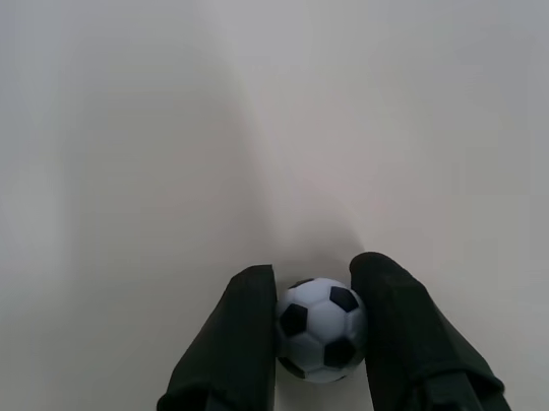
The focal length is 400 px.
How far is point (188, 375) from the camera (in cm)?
6.2
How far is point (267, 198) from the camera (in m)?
0.118
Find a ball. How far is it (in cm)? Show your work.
Location: (321, 328)
Endpoints: (321, 278), (321, 383)
Size in the image = 383 - 278 = 105 px
True size ≈ 2.1 cm
Distance = focal length · true size / size in the image = 400 · 2.1 / 105 = 8.0 cm
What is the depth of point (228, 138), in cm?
12.6
